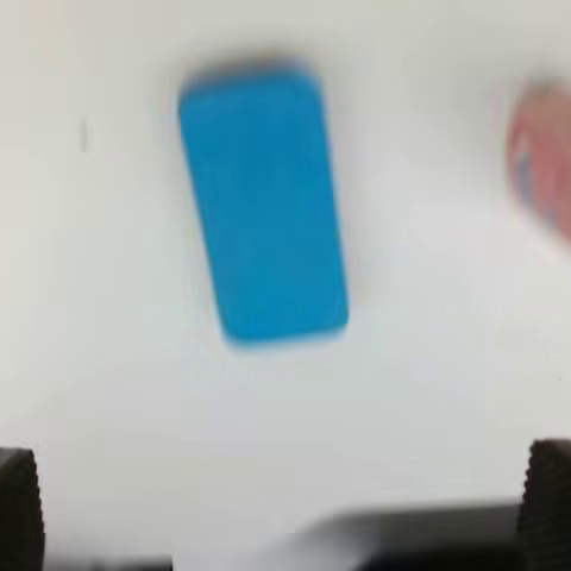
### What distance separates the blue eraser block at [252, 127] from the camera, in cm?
That's 26 cm.

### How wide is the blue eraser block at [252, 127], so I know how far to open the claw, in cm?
Close to 5 cm.

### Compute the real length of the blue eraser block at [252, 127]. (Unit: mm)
About 103 mm, I think.

